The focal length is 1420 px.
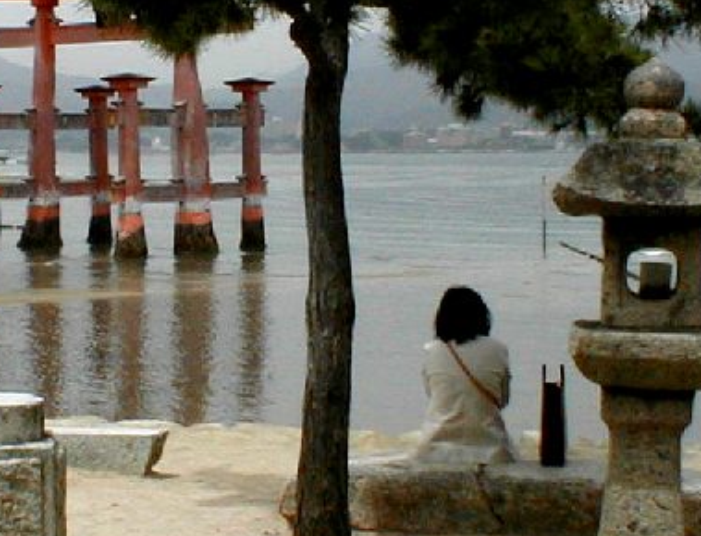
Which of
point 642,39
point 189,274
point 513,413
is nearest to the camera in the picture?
point 642,39

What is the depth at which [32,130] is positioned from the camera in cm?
3206

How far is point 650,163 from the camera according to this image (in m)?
4.68

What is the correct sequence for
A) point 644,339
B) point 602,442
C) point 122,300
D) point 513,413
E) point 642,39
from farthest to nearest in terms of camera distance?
point 122,300
point 513,413
point 602,442
point 642,39
point 644,339

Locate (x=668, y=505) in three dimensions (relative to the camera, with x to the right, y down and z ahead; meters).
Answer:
(1.01, 0.76, 4.64)

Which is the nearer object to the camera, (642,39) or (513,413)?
(642,39)

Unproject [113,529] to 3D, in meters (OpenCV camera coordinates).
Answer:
(-1.20, 1.32, 7.16)

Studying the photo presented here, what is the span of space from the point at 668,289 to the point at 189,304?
60.2 feet

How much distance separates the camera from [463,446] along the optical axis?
724 centimetres

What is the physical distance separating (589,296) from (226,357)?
30.2 feet

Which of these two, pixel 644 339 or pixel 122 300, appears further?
pixel 122 300

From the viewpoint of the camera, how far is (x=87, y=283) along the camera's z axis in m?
26.1

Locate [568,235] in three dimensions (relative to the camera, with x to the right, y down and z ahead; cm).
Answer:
(674, -101, 4465)

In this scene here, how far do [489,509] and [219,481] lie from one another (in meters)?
2.11

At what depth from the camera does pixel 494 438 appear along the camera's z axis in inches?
285

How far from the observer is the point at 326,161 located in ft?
21.6

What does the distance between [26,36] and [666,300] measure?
93.3 feet

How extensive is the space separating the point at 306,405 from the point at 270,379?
8630mm

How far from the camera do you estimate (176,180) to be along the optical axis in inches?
1335

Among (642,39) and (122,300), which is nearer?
(642,39)

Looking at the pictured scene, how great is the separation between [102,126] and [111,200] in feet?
6.17

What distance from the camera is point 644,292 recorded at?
4634mm

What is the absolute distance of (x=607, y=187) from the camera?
4.64 metres
